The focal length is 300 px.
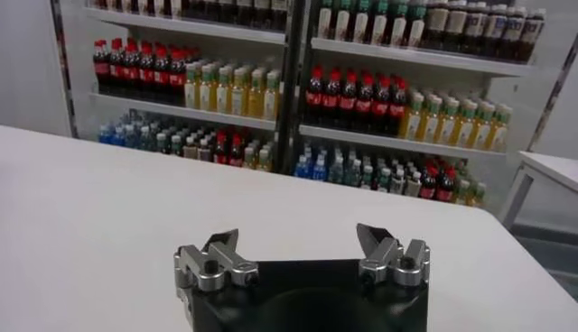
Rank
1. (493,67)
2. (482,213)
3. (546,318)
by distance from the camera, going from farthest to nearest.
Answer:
(493,67) → (482,213) → (546,318)

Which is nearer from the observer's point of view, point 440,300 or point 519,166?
point 440,300

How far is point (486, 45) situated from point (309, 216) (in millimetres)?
1140

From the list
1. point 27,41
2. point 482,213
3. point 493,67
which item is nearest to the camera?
point 482,213

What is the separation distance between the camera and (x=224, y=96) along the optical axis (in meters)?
1.313

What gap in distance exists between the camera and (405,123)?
4.154ft

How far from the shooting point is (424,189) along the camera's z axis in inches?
51.93

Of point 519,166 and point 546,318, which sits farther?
point 519,166

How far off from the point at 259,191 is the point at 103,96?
1.199m

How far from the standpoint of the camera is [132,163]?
58.0cm

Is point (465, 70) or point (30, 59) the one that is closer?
point (465, 70)

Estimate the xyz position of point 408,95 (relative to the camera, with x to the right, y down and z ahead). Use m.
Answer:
(0.500, -0.321, 1.281)

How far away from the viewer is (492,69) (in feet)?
3.788

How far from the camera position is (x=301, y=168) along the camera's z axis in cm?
135.0

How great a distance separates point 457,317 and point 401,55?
41.42 inches

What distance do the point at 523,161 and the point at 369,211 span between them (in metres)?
0.898

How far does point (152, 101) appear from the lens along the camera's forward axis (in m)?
1.344

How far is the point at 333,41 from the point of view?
1.166m

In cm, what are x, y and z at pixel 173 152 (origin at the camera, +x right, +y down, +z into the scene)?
(-56.2, -8.5, 141.9)

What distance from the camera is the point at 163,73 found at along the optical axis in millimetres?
1311

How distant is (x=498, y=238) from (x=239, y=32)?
1.139m

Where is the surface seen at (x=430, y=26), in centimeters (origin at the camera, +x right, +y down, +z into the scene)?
(53.8, -55.8, 115.7)

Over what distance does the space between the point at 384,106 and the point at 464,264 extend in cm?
92.8
